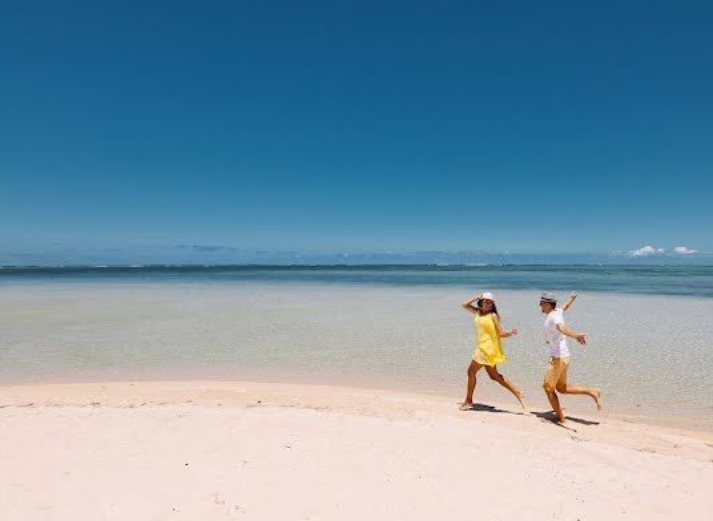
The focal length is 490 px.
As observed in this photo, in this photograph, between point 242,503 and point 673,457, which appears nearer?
point 242,503

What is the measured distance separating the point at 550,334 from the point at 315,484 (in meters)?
4.67

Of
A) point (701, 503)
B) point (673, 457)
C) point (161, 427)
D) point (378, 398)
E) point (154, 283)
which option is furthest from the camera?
point (154, 283)

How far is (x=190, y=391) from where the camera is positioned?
38.5 feet

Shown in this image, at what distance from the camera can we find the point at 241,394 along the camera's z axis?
11.4m

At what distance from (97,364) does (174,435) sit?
8999mm

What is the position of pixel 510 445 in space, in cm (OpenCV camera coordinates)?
(232, 277, 721)

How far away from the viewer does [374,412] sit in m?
9.38

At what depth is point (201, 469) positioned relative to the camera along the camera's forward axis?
6.51 m

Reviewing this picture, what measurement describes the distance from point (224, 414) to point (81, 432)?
2061 mm

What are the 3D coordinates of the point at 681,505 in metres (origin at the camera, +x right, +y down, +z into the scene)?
(3.63, 2.74, 5.18)

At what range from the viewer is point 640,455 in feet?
22.1

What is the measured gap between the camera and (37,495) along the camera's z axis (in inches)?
235

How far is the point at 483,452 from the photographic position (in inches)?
272

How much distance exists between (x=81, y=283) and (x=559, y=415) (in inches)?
2422

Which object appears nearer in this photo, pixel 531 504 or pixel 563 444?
pixel 531 504

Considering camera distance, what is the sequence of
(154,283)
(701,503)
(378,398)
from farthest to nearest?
(154,283) > (378,398) > (701,503)

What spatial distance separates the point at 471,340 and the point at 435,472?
12025mm

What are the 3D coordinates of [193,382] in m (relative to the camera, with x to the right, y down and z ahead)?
(-3.93, 3.05, 13.13)

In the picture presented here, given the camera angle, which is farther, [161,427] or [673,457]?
[161,427]

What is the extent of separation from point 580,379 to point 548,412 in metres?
3.32

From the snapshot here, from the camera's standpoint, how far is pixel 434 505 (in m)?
5.39

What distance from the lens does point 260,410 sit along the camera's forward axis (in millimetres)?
9440
